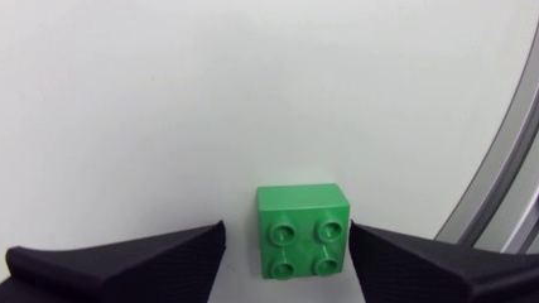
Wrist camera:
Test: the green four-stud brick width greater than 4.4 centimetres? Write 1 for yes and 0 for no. 0
